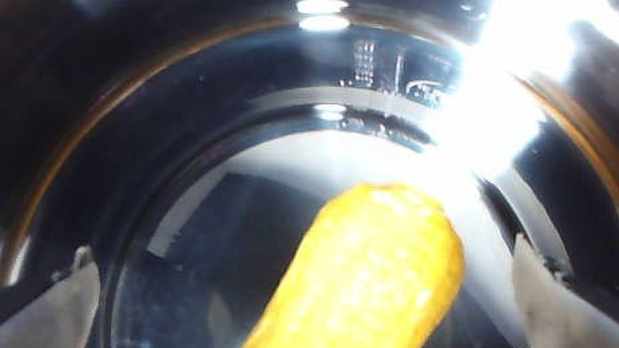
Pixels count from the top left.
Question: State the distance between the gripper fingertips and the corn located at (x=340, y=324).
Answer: roughly 2.0 cm

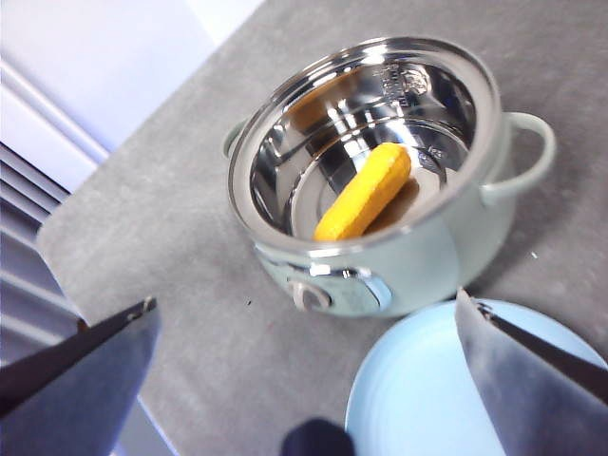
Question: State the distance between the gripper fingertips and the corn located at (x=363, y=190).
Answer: roughly 26.9 cm

